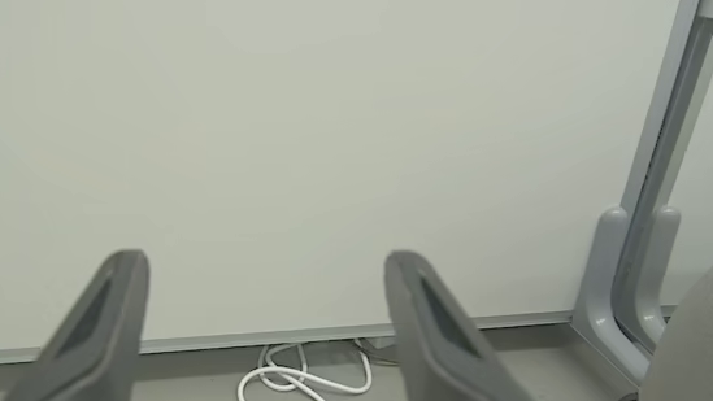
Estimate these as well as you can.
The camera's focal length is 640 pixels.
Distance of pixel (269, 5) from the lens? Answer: About 65.3 centimeters
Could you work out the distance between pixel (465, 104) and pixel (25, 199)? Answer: About 51.2 centimeters
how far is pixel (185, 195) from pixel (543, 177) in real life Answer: About 44.8 centimeters
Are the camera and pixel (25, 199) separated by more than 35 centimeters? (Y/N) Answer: Y
